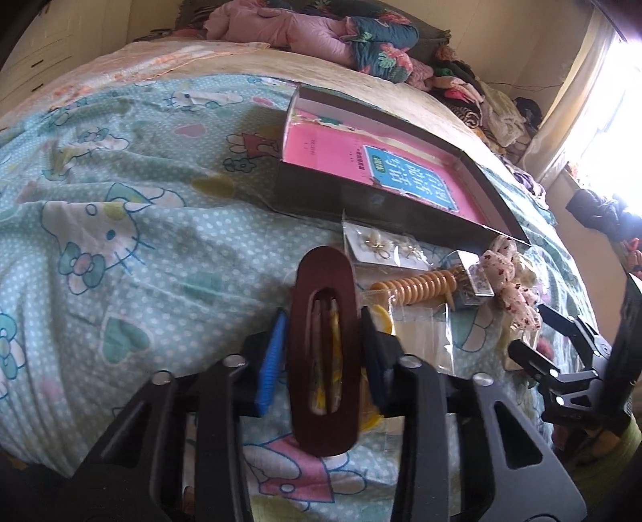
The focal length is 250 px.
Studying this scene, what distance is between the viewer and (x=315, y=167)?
0.738 ft

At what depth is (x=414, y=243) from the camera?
0.579 ft

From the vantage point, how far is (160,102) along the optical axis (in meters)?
0.23

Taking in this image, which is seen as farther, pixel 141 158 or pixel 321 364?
pixel 141 158

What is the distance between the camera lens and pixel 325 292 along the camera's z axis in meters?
0.12

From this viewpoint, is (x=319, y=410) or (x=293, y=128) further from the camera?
(x=293, y=128)

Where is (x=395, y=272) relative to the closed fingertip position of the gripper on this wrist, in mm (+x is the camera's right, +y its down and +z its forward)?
(50, -24, 28)

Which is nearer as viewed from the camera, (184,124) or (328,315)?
(328,315)

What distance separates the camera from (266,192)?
7.10 inches

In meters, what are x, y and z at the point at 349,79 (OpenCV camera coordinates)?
(0.090, -0.548, 0.626)

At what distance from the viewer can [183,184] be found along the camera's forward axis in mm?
157

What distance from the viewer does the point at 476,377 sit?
0.203 feet

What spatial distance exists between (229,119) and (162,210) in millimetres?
179

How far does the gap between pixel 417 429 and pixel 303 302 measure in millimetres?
80

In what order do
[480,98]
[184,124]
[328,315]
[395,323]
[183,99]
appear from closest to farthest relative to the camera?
1. [328,315]
2. [395,323]
3. [184,124]
4. [183,99]
5. [480,98]

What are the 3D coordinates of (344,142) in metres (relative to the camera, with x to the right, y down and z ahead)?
(0.029, -0.137, 0.278)

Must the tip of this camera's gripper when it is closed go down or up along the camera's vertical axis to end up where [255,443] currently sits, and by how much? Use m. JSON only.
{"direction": "down", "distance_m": 0.048}

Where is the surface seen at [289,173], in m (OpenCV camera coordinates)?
(-0.020, -0.053, 0.152)

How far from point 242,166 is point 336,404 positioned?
7.46 inches

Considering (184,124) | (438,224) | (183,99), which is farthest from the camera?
(183,99)

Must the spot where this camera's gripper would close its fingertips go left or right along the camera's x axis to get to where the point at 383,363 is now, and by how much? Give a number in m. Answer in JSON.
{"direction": "right", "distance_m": 0.021}

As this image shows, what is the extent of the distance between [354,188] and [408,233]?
0.07 meters

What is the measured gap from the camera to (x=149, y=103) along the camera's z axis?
217 millimetres

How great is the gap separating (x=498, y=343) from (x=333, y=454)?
163 millimetres

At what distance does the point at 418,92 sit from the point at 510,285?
141.3 cm

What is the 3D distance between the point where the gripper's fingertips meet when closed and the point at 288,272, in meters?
0.03

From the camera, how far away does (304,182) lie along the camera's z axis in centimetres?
15.7
